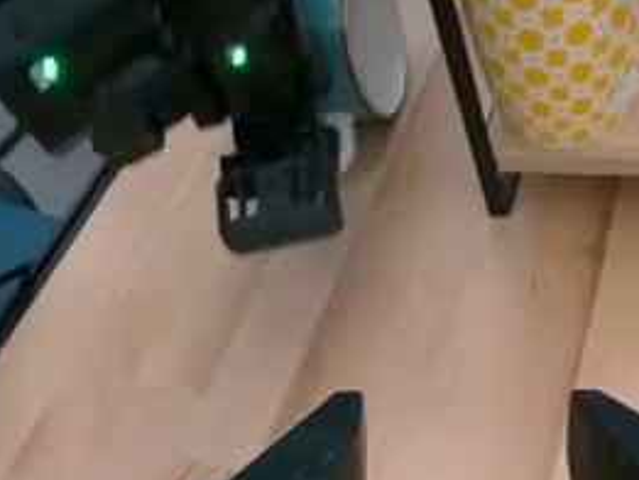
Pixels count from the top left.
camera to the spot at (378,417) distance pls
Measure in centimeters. About 37.6cm.
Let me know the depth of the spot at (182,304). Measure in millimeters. About 467mm.
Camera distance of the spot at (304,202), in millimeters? About 360mm.
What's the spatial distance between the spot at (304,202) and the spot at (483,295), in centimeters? About 10.8cm.
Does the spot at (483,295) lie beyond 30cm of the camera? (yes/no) Yes.
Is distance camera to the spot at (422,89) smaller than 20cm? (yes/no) No.
